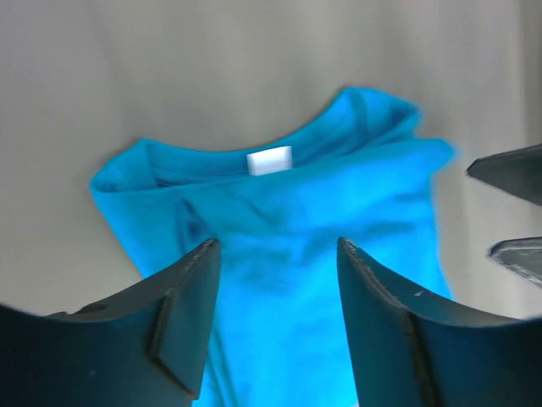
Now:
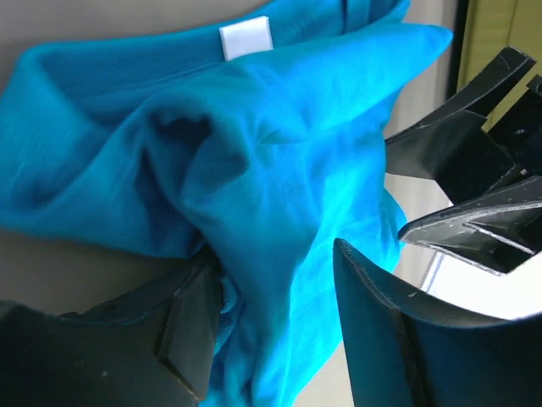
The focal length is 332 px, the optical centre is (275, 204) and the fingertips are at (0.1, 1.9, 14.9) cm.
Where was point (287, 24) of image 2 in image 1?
[306, 146]
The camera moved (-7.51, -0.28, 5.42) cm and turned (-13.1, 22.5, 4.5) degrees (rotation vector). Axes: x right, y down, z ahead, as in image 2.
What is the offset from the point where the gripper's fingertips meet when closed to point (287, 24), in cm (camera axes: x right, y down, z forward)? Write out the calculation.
Same point in image 1: (306, 146)
Lens distortion: small
With the camera's turn undone = (306, 146) rotated by (13.1, -22.5, -4.5) degrees = (161, 60)
Shift in x = 161 - 287 = -126 px
Pixels from centre = 161 - 275 = -114 px
Depth = (focal length * move right - pixels from centre * move ahead) / shift = (332 * (-7.51) - (-114) * 5.42) / (-126) = (-2493.32 - (-617.88)) / (-126) = -1875.44 / (-126) = 14.9 cm
Right of the camera = (x - centre x) * depth / focal length = (287 - 275) * 14.9 / 332 = 0.5 cm
Down from the camera = (y - centre y) * depth / focal length = (24 - 204) * 14.9 / 332 = -8.1 cm
From the fingertips = (right, down, depth) - fingertips = (0.5, -8.1, 14.9) - (0.1, 1.9, 14.9) = (0.4, -10.0, 0.0) cm
Between the fingers? no
